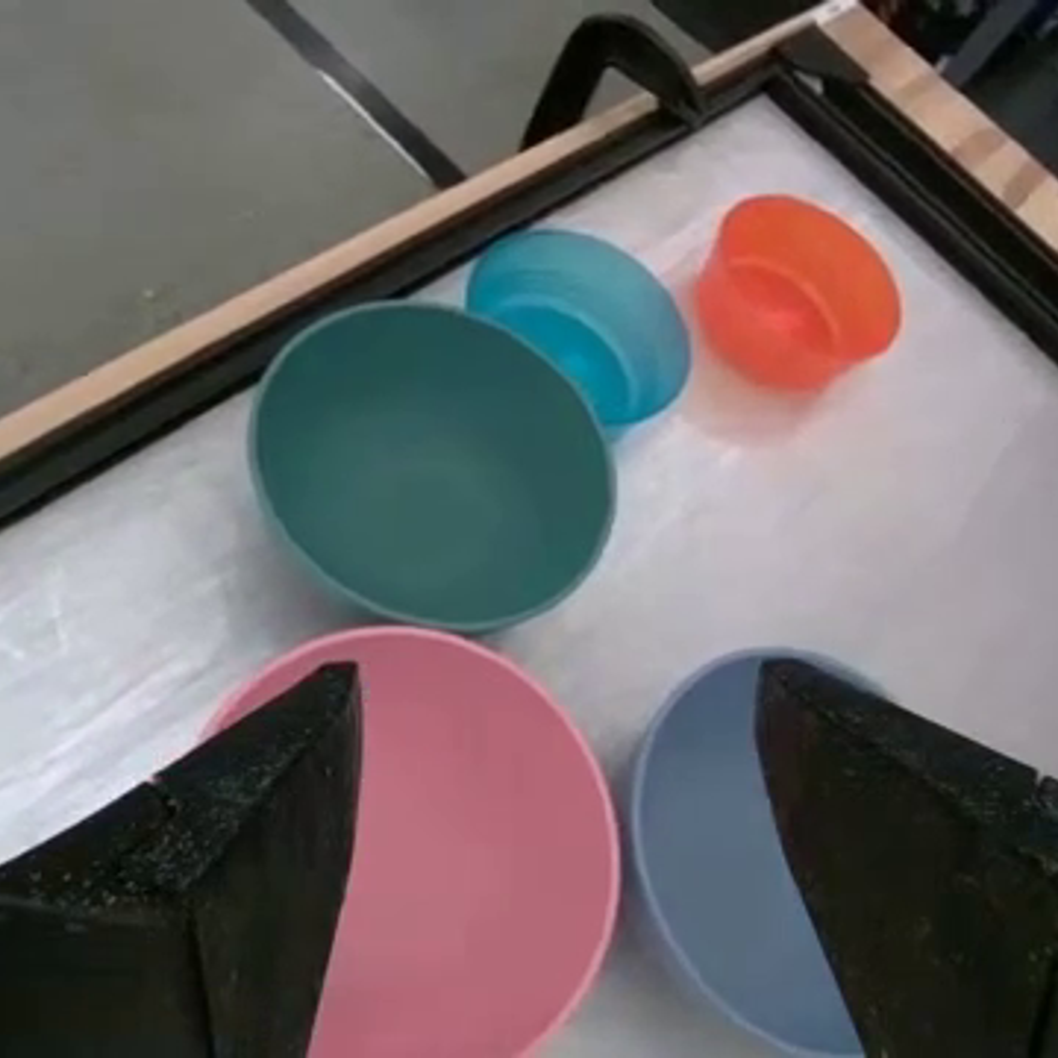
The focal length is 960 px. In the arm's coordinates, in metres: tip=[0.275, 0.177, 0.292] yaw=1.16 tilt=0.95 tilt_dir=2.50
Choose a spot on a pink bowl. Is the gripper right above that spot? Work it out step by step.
Pink bowl: pixel (454, 856)
Spot straight below the gripper: (261, 1003)
Gap right in the picture ≈ 0.064 m
Gap up in the picture ≈ 0.050 m
Picture right, in the arm's axes = (cos(yaw), sin(yaw)) = (cos(1.16), sin(1.16)) = (0.399, 0.917)
Picture up, in the arm's axes = (-sin(yaw), cos(yaw)) = (-0.917, 0.399)
Move = gap right * picture right + gap up * picture up = 0.064 * (0.399, 0.917) + 0.050 * (-0.917, 0.399) = (-0.020, 0.079) m
Goal = tip + move = (0.275, 0.177) + (-0.020, 0.079) = (0.255, 0.256) m
Distance to move = sqrt((-0.020)^2 + 0.079^2) = 0.081 m
Lined up (within 0.02 m)? 0.081 >= 0.02, so no
